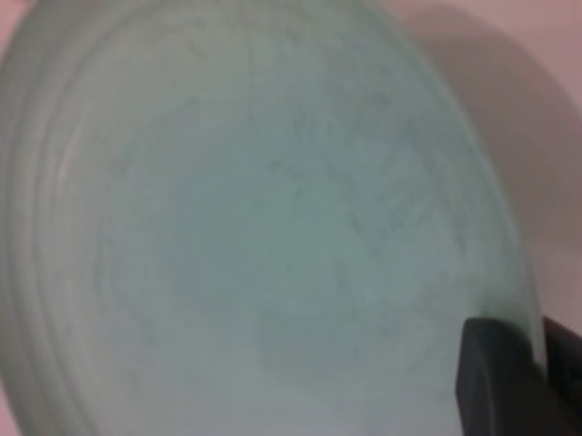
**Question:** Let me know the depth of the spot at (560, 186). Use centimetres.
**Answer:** 15.4 centimetres

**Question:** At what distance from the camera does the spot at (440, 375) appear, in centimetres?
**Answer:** 13.6 centimetres

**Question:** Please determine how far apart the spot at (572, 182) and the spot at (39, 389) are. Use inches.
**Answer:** 7.7 inches

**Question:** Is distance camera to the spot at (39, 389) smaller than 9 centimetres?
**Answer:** Nope

